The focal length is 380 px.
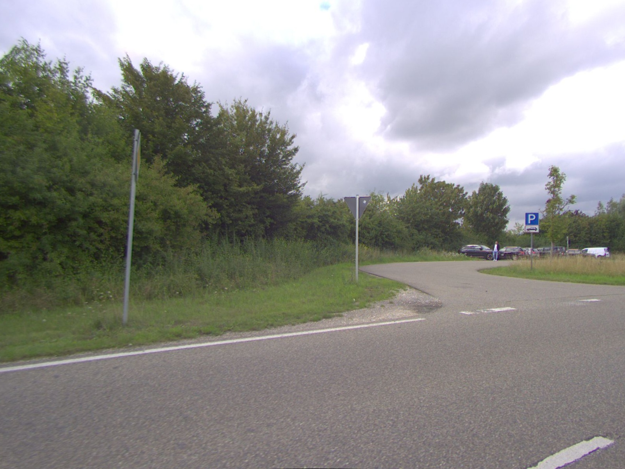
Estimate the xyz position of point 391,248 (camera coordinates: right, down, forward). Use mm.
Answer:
(7339, 1279, 35681)

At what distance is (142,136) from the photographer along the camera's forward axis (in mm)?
13809

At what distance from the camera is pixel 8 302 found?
300 inches

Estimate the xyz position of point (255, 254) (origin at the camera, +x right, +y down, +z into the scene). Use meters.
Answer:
(-2.18, 0.73, 14.71)

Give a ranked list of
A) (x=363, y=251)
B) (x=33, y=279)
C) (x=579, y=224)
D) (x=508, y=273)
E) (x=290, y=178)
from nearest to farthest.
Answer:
(x=33, y=279), (x=508, y=273), (x=290, y=178), (x=363, y=251), (x=579, y=224)

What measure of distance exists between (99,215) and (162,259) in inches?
79.7

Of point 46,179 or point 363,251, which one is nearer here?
point 46,179

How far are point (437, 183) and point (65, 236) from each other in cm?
4508

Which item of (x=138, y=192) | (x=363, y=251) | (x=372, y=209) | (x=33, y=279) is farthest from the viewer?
(x=372, y=209)

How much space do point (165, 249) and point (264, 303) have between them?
4010 millimetres

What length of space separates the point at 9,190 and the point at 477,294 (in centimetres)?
1101

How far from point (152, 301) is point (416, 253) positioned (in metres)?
27.6

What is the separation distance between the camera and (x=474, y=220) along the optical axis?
5914 cm

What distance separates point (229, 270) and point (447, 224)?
42.0 meters

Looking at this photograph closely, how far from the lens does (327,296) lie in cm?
926

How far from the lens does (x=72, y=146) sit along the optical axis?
10535mm

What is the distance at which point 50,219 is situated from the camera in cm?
961

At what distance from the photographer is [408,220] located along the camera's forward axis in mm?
44008

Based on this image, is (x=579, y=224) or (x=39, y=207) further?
(x=579, y=224)

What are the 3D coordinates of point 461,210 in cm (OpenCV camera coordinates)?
(1933, -300, 4978)

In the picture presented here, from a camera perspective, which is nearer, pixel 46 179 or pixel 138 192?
pixel 46 179

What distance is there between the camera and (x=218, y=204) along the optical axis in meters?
17.6

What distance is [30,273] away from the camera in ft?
28.3
